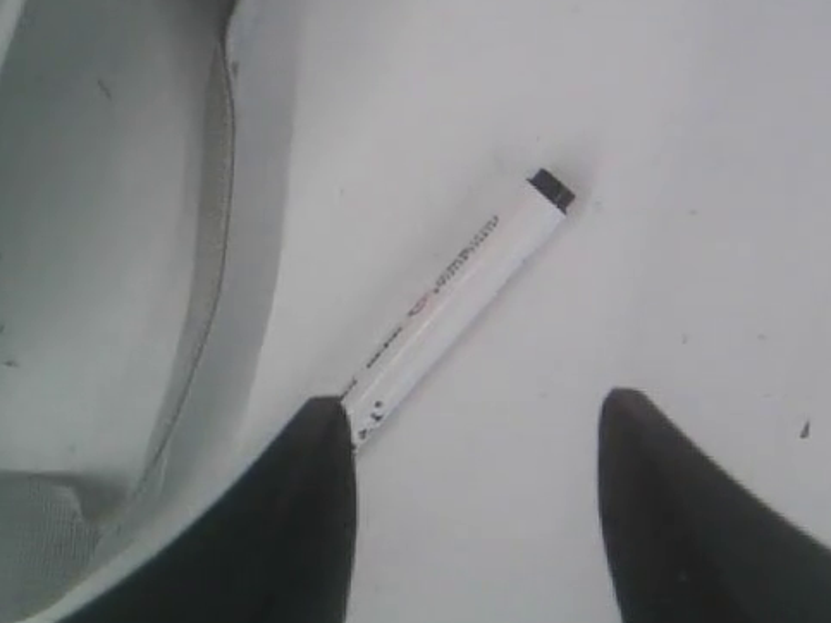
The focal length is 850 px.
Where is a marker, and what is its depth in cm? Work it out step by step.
Location: (455, 300)
Opposite edges: (427, 287), (470, 324)
Apparent size = √((470 - 427)² + (324 - 287)²) = 57 px
Actual size ≈ 1.4 cm
Distance from the camera = focal length · actual size / apparent size = 850 · 1.4 / 57 = 20.9 cm
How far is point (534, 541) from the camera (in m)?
0.231
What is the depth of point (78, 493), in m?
0.228
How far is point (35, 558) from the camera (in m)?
0.230
